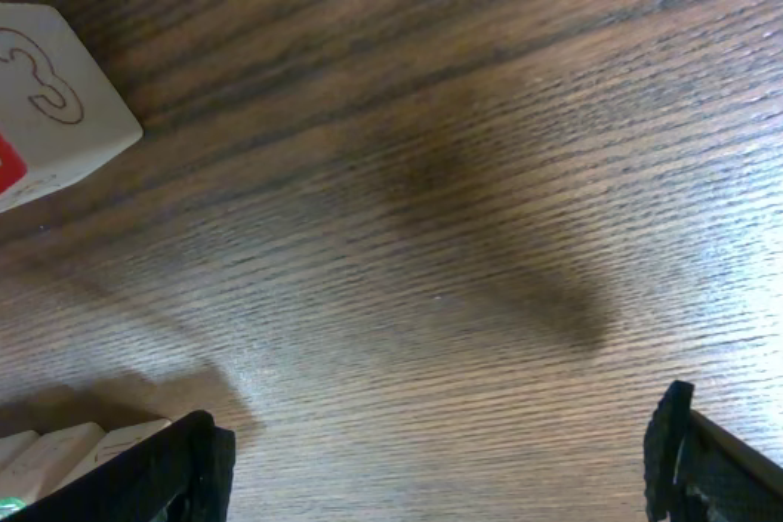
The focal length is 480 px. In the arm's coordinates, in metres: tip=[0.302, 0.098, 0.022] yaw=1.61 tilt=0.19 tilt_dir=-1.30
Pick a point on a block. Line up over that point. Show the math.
Block: pixel (40, 123)
Spot straight below the gripper: (436, 344)
Offset right in the picture ≈ -0.073 m
Offset up in the picture ≈ 0.058 m
Picture right, in the arm's axes = (cos(yaw), sin(yaw)) = (cos(1.61), sin(1.61)) = (-0.039, 0.999)
Picture up, in the arm's axes = (-sin(yaw), cos(yaw)) = (-0.999, -0.039)
Move = offset right · picture right + offset up · picture up = -0.073 · (-0.039, 0.999) + 0.058 · (-0.999, -0.039) = (-0.055, -0.075) m
Target = tip + move = (0.302, 0.098) + (-0.055, -0.075) = (0.247, 0.023) m
Length of the move = √((-0.055)² + (-0.075)²) = 0.093 m
Lined up already (within 0.02 m)? 0.093 ≥ 0.02, so no
